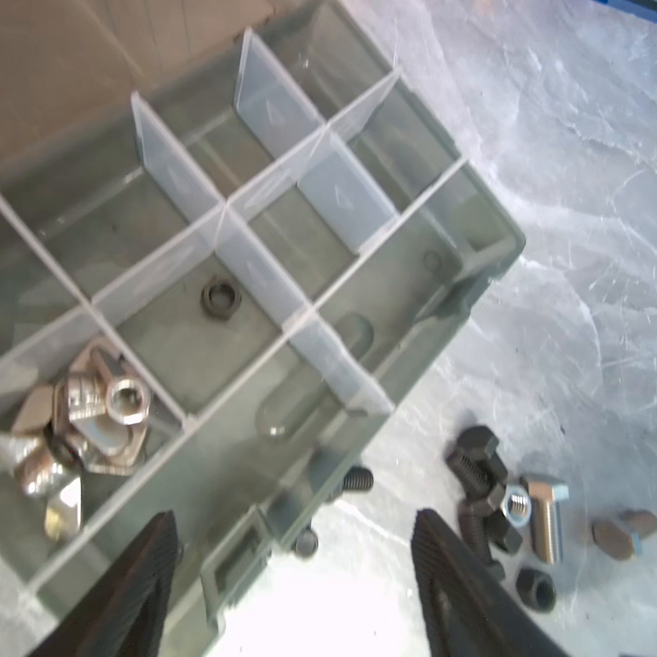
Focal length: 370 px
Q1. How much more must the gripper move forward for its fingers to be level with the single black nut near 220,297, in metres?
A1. Projected onto the approach axis, the distance from the fingertips to the single black nut near 220,297 comes to 0.141 metres.

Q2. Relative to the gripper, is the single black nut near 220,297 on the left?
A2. Yes.

